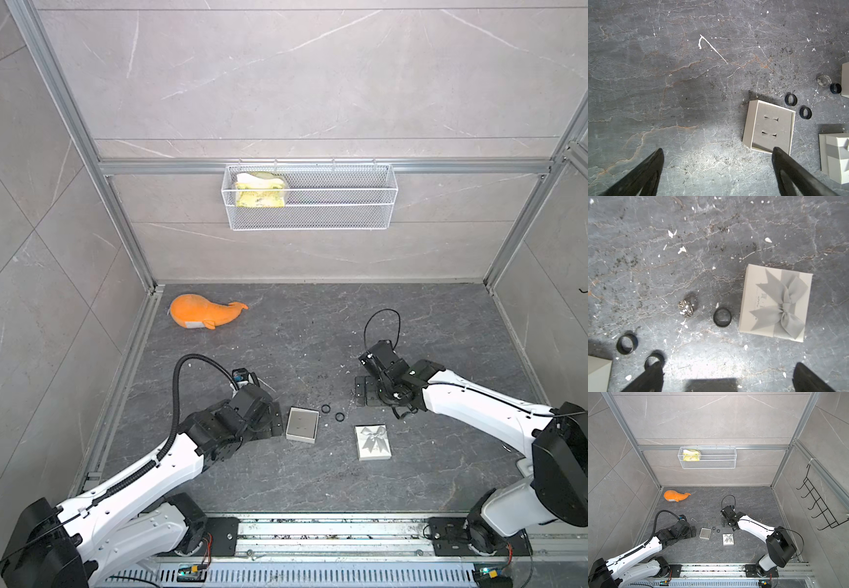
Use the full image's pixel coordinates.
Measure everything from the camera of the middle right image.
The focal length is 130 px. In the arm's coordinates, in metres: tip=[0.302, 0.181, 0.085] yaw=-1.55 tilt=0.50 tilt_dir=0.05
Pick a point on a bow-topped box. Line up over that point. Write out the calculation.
Bow-topped box: pixel (775, 303)
Going straight down, the gripper lands at: (732, 337)
Error right in the picture ≈ 0.050 m
Error up in the picture ≈ 0.042 m
Picture right, in the arm's axes = (cos(yaw), sin(yaw)) = (cos(-1.55), sin(-1.55)) = (0.021, -1.000)
Picture up, in the arm's axes = (-sin(yaw), cos(yaw)) = (1.000, 0.021)
Move = error right * picture right + error up * picture up = 0.050 * (0.021, -1.000) + 0.042 * (1.000, 0.021) = (0.043, -0.049) m
New position = tip + move = (0.302, 0.181) + (0.043, -0.049) = (0.345, 0.132) m
Distance to move = sqrt(0.043^2 + (-0.049)^2) = 0.065 m
Lined up before moving (within 0.02 m)? 0.065 >= 0.02, so no
